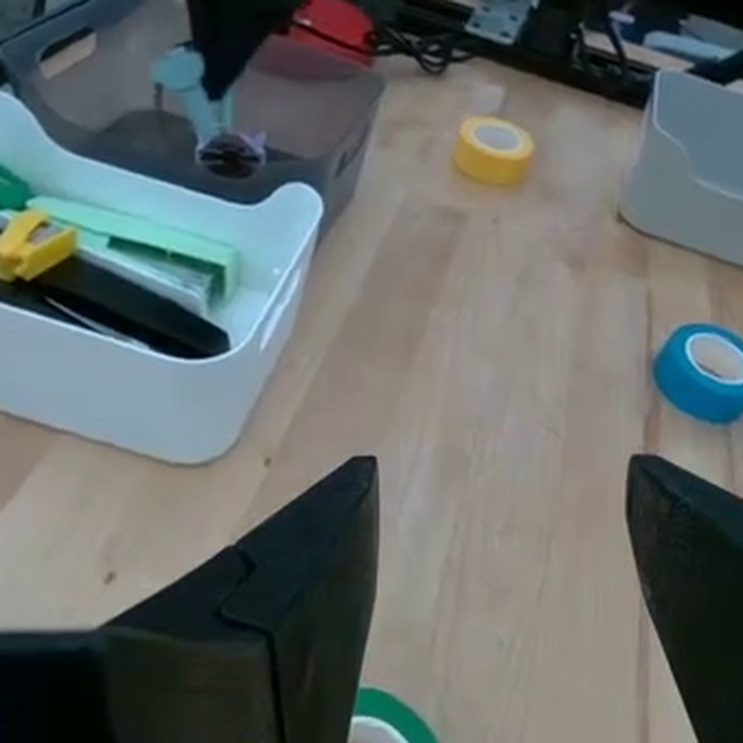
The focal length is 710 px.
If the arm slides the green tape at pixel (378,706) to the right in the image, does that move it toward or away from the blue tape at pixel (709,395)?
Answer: toward
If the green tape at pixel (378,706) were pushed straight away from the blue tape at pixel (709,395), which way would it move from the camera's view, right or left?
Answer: left
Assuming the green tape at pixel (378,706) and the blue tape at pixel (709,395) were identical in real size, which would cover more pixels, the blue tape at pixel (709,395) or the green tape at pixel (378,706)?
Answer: the green tape
